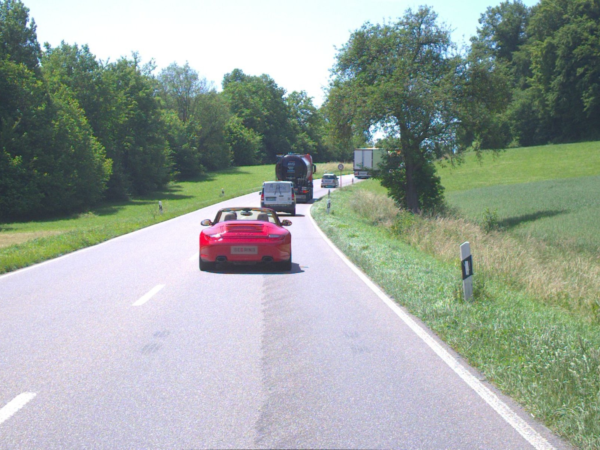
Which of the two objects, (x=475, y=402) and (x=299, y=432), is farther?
(x=475, y=402)

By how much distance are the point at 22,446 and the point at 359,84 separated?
61.9 metres

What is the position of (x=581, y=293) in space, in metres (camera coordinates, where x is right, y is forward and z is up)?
(5.13, 23.52, -1.23)

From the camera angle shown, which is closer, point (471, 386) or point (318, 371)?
point (471, 386)

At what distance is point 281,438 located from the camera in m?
8.26

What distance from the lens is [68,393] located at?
9.91 meters

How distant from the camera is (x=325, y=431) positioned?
8.51 metres

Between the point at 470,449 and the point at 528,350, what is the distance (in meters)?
3.74

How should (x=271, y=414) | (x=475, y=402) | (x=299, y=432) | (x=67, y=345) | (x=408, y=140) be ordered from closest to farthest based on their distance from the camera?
1. (x=299, y=432)
2. (x=271, y=414)
3. (x=475, y=402)
4. (x=67, y=345)
5. (x=408, y=140)

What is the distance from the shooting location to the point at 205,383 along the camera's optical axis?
35.0ft

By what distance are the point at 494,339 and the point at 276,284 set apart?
949 centimetres

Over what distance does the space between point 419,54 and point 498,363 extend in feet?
180

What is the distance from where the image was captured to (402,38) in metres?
65.6

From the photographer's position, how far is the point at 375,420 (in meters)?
8.97

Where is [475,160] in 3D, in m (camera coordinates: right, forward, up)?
(8.46, 62.13, 3.09)

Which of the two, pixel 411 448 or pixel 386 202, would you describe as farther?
pixel 386 202

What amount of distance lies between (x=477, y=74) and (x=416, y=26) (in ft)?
13.9

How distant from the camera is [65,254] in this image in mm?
32817

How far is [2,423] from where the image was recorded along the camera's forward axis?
862cm

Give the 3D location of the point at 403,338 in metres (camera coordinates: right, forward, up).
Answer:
(1.13, 14.09, -1.24)

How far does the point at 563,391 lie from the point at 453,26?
191 feet

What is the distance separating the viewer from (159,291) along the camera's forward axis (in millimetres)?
20290

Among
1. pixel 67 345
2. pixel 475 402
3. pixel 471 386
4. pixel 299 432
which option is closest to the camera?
pixel 299 432
